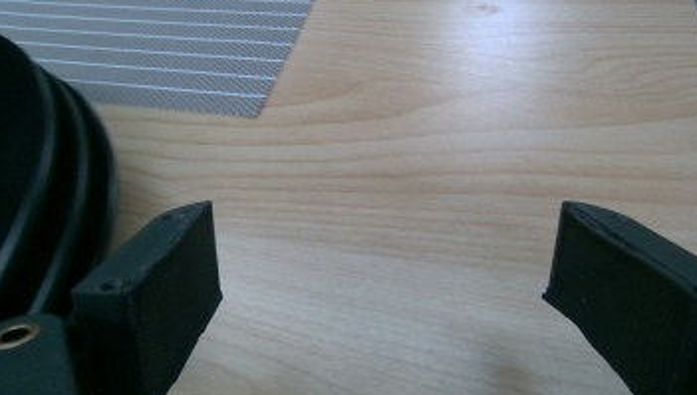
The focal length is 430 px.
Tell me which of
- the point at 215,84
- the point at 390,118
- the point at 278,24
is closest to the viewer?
the point at 390,118

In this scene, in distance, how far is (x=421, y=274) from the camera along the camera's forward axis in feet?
0.44

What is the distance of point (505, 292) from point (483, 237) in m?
0.02

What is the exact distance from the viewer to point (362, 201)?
0.503ft

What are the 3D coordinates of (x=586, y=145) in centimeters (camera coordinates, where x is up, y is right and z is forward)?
(1.9, 8.8, 15.9)

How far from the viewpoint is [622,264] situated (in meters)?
0.07

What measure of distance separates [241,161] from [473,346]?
0.11 m

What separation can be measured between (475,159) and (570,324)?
0.07m

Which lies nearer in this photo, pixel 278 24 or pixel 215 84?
pixel 215 84

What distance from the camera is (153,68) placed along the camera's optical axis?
0.690 feet

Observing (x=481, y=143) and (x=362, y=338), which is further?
(x=481, y=143)

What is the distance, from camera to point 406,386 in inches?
4.60

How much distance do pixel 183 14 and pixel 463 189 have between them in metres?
0.18

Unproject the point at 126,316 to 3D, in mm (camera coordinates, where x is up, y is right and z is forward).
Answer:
(-17, -32, 62)

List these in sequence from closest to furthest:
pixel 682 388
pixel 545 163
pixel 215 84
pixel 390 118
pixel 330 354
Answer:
pixel 682 388 → pixel 330 354 → pixel 545 163 → pixel 390 118 → pixel 215 84

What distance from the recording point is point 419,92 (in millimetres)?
184

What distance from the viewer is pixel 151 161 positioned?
174mm

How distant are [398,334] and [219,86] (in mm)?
138

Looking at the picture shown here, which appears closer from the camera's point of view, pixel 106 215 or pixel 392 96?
pixel 106 215

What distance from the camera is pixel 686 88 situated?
0.17 meters

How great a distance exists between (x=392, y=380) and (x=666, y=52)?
18.2 cm

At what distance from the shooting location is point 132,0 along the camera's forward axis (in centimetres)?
25.1

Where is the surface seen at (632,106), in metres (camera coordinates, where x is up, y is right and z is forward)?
(0.036, 0.112, 0.169)
